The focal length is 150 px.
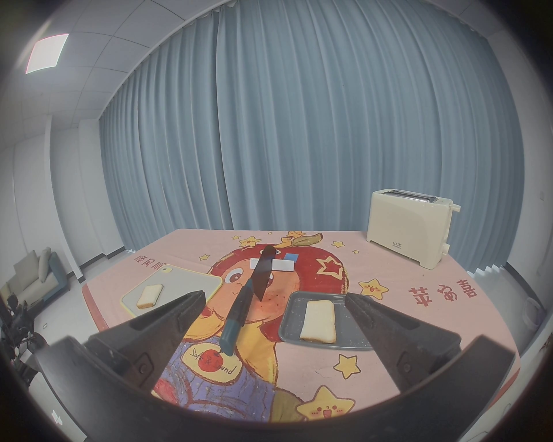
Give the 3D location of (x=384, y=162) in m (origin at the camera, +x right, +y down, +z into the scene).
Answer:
(0.711, -0.385, 0.814)

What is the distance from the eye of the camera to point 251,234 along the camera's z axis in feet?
1.94

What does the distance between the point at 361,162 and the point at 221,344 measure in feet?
3.51

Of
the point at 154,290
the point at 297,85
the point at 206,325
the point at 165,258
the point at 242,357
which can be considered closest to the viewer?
the point at 242,357

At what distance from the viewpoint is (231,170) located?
1077mm

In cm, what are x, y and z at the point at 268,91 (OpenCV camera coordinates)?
(-4.8, -87.4, 81.3)

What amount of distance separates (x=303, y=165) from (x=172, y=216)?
57.50 inches

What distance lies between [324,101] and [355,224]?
2.788 feet

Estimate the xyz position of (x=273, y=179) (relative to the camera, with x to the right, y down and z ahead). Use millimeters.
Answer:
(-14, -294, 1045)

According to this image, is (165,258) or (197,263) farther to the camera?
(165,258)

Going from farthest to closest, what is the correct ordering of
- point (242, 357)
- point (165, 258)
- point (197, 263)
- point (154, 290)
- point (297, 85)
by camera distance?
point (297, 85)
point (165, 258)
point (197, 263)
point (154, 290)
point (242, 357)

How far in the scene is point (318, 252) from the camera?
0.42 metres

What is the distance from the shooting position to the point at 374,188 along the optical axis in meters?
0.86

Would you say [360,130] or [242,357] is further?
[360,130]

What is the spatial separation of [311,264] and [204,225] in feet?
4.14

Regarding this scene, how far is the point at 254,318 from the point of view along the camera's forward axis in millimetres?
239

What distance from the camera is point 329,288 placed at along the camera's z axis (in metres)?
0.29

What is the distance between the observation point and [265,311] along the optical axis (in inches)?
9.96

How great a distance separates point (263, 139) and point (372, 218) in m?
0.91

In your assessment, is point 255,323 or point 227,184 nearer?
point 255,323

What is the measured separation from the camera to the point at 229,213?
1.23 meters

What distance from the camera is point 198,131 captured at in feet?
3.43

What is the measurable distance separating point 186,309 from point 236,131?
1.20 meters
